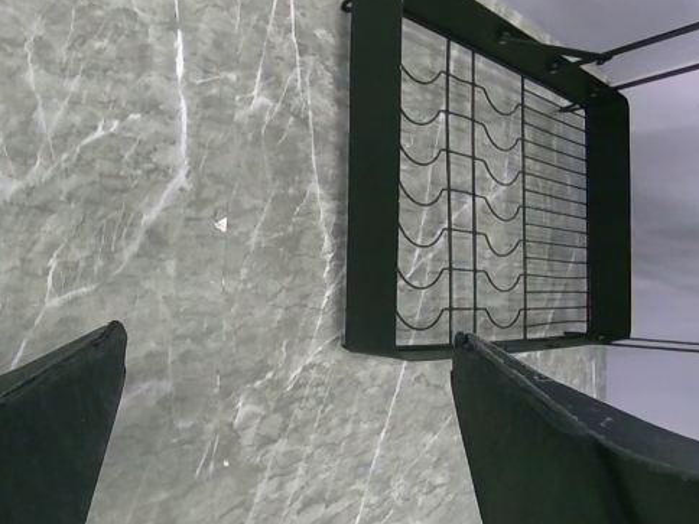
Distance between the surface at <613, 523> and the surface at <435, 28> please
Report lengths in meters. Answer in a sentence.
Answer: The straight-line distance between the surface at <613, 523> and the surface at <435, 28> is 0.487 meters.
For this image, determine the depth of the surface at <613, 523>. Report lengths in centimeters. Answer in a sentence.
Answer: Along the camera's viewing axis, the surface at <613, 523> is 7.2 centimeters out.
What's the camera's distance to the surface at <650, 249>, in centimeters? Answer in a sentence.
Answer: From the lens, the surface at <650, 249> is about 78.1 centimeters away.
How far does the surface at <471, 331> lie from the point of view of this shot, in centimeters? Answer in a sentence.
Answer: The surface at <471, 331> has a depth from the camera of 53.8 centimeters.
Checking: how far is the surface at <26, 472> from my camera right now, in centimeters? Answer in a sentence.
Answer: The surface at <26, 472> lies at roughly 9.4 centimeters from the camera.
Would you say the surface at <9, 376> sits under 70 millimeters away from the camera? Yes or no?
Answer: No.
